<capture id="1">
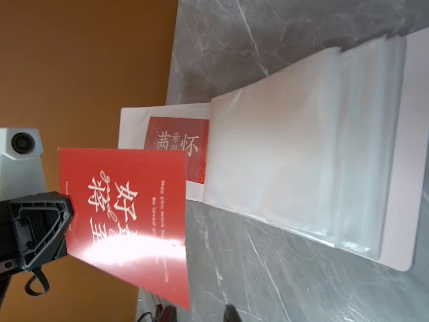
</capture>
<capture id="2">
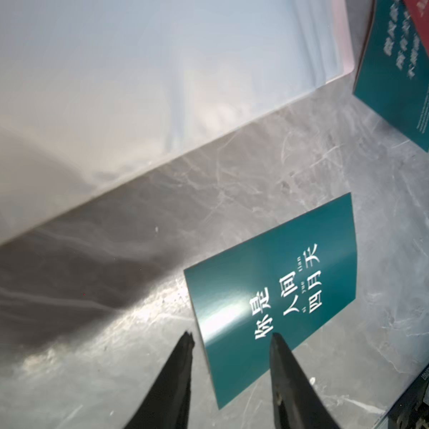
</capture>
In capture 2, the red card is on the right.
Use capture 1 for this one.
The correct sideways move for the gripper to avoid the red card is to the right.
